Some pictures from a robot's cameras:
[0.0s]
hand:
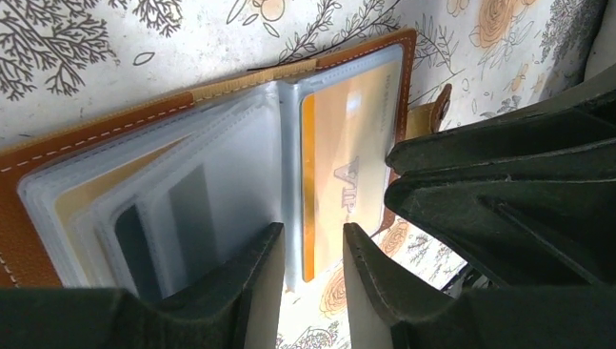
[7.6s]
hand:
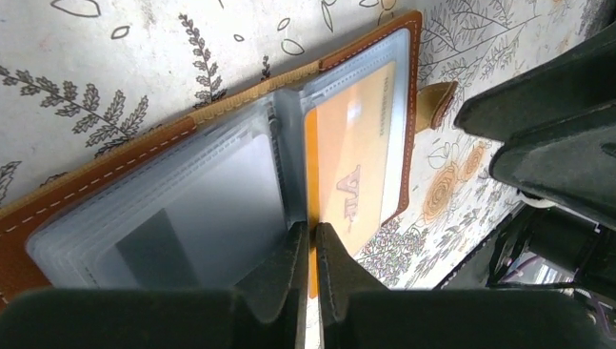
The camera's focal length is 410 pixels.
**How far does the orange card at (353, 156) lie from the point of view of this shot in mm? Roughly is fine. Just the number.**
150

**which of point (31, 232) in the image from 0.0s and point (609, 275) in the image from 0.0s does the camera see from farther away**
point (609, 275) in the image from 0.0s

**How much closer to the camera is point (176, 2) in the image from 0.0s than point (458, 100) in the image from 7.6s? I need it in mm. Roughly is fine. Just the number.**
121

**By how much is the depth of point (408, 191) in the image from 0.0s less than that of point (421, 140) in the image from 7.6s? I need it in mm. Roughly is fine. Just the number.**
59

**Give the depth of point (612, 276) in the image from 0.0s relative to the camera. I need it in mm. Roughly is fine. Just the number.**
132

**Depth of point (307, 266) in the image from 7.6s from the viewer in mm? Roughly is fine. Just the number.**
98

